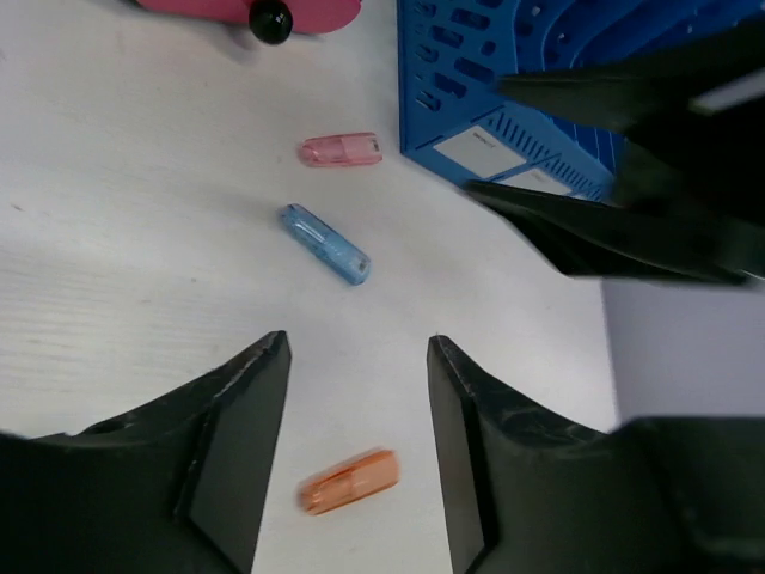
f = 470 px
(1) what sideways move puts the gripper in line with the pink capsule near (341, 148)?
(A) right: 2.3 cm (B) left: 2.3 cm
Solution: (B)
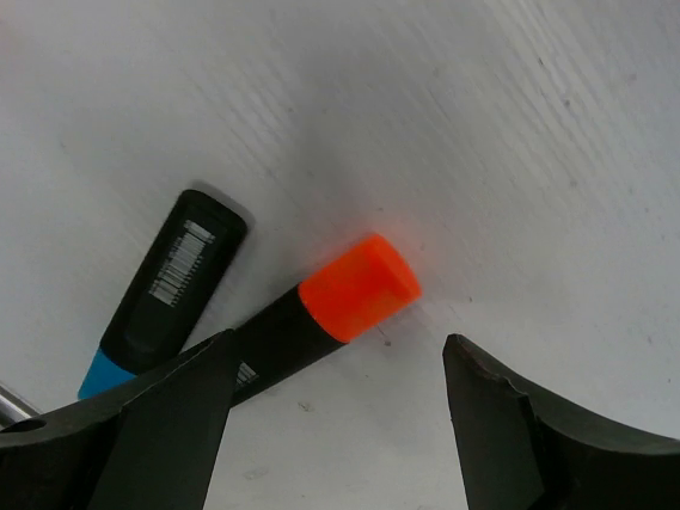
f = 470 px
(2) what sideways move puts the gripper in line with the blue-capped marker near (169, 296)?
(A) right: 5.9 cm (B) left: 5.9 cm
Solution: (B)
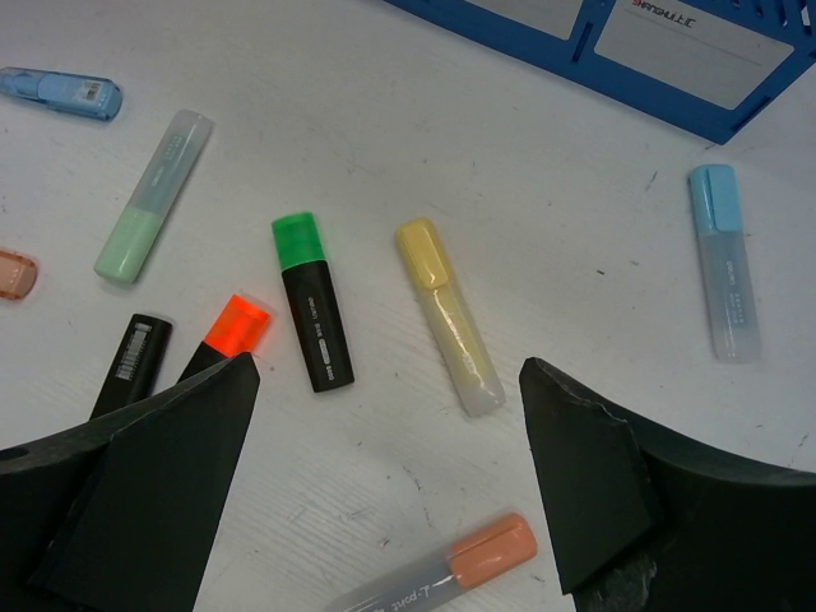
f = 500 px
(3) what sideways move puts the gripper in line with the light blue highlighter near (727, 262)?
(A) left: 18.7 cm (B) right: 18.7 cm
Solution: (B)
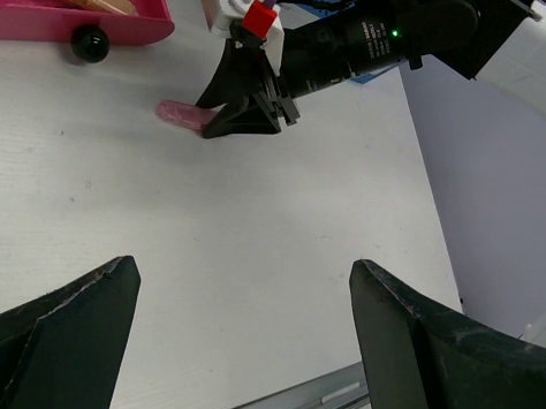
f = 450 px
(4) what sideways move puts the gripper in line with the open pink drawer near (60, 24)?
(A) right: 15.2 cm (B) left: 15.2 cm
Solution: (B)
